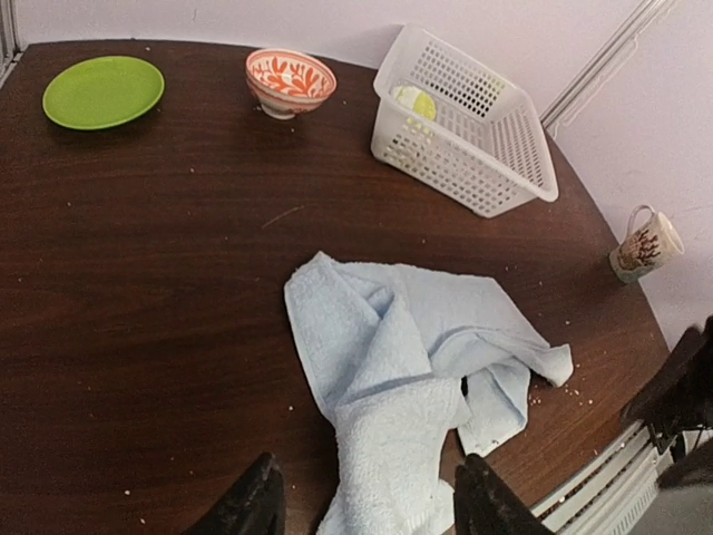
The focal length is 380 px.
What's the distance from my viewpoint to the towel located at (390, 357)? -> 27.8 centimeters
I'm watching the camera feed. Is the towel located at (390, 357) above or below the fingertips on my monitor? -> Above
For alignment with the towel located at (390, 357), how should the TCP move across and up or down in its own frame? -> Right: 1.6 centimeters, down: 8.1 centimeters
